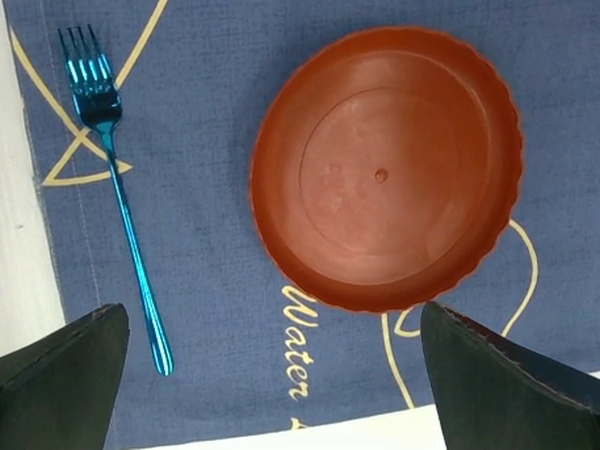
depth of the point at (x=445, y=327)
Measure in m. 0.130
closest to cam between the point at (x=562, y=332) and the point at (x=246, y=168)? point at (x=246, y=168)
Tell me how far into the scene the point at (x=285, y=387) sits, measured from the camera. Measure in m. 0.349
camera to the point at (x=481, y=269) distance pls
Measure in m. 0.364
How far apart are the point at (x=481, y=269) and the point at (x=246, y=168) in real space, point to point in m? 0.180
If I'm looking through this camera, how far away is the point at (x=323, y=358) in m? 0.352
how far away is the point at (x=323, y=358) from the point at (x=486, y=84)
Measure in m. 0.204
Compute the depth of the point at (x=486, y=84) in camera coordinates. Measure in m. 0.321
